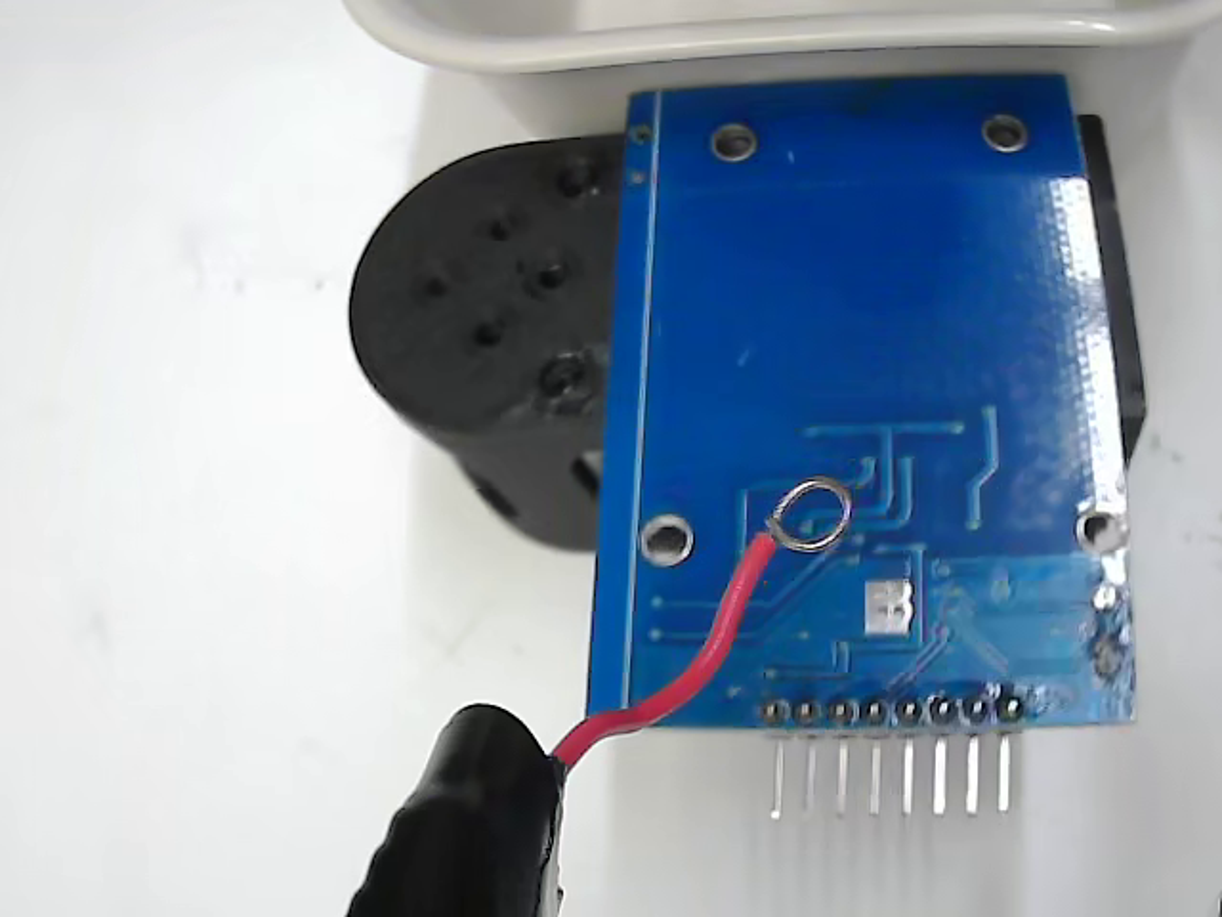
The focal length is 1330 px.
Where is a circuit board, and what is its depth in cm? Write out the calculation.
Position in the image: (863, 300)
Edges: (608, 415), (1116, 400)
Span in pixels = sqrt((1116 - 608)^2 + (415 - 400)^2) = 508 px
Actual span ≈ 8.5 cm
Depth = focal length * actual span / span in pixels = 1330 * 8.5 / 508 = 22.3 cm
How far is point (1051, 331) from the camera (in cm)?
20.9
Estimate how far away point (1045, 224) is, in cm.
21.6
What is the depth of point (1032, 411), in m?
0.205
